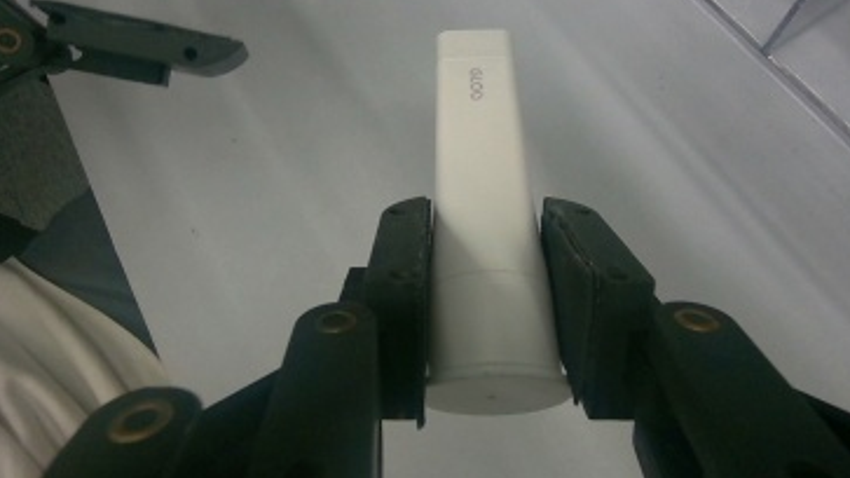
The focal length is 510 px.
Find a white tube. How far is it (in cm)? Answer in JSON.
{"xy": [497, 376], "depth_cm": 7.2}
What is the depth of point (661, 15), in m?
0.179
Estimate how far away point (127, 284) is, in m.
0.263
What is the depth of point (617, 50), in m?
0.181
